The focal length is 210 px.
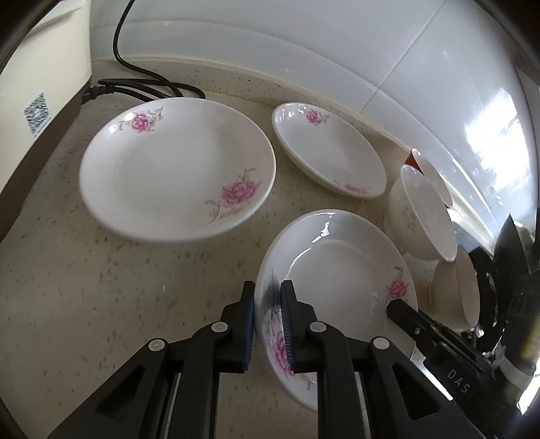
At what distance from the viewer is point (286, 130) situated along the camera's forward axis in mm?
220

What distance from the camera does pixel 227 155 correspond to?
18.0 cm

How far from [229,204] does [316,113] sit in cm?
19.2

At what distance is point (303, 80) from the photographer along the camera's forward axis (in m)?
0.213

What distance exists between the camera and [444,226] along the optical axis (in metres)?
0.176

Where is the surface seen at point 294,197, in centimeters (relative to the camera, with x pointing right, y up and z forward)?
(2.4, 3.1, 19.0)

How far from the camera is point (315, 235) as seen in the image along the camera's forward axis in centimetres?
15.0

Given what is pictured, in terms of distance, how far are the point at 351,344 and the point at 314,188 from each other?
0.161 metres

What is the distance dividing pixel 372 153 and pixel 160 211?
0.863 feet

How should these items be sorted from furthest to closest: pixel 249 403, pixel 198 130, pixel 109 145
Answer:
pixel 198 130, pixel 109 145, pixel 249 403

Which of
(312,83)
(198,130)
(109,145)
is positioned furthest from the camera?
(312,83)

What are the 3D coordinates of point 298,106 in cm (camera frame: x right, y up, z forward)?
(3.8, 15.5, 22.6)

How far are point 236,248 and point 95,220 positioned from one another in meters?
0.115

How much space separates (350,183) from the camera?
0.732 feet

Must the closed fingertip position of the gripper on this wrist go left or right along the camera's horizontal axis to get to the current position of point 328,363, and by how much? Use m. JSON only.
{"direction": "right", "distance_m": 0.020}

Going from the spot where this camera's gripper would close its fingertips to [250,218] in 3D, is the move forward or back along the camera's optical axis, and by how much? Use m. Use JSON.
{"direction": "forward", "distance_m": 0.034}

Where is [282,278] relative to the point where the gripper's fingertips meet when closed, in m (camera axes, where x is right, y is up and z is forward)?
(0.009, 0.004, 0.001)

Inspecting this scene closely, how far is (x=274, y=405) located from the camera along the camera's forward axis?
103 millimetres

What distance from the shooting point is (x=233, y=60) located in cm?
19.1

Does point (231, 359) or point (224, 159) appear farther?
point (224, 159)

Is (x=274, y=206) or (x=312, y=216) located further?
(x=274, y=206)

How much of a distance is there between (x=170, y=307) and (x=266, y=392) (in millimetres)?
84

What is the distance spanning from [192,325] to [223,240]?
64 mm

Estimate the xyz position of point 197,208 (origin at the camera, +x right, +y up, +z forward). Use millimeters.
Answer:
(-54, 17, 152)

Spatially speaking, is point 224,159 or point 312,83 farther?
point 312,83

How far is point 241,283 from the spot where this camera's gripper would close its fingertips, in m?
0.020

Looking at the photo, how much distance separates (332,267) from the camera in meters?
0.152
